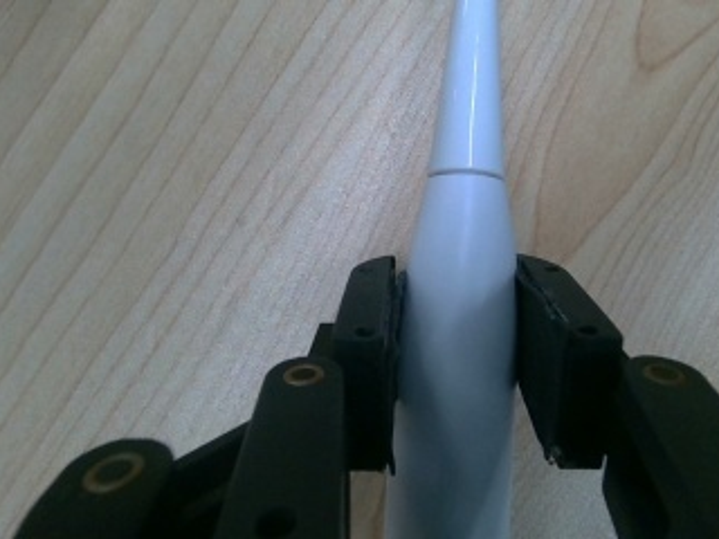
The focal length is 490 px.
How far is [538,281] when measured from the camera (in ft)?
0.27

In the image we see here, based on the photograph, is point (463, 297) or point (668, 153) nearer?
point (463, 297)

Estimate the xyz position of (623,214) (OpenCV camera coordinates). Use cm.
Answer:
(6.2, -1.3, 10.9)

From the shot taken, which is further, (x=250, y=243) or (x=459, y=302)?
(x=250, y=243)

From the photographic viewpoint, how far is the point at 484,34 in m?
0.09

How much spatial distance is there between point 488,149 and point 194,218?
0.229ft

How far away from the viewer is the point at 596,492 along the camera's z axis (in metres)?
0.11

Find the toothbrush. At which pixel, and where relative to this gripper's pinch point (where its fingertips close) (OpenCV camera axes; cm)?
(457, 279), offset (-0.3, -0.6, -2.8)

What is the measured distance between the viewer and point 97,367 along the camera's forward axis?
11.9cm

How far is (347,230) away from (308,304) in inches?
0.76

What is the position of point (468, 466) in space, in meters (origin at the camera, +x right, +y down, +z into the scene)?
(0.019, 0.034, 0.082)

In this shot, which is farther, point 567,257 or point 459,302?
point 567,257

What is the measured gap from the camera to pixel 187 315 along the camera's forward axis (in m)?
0.12

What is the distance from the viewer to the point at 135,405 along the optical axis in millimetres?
118

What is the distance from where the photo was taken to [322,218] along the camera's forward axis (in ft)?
0.38

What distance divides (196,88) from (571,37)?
0.09 m

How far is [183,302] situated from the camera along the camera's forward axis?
11.8 cm

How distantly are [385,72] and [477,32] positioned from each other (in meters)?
0.03
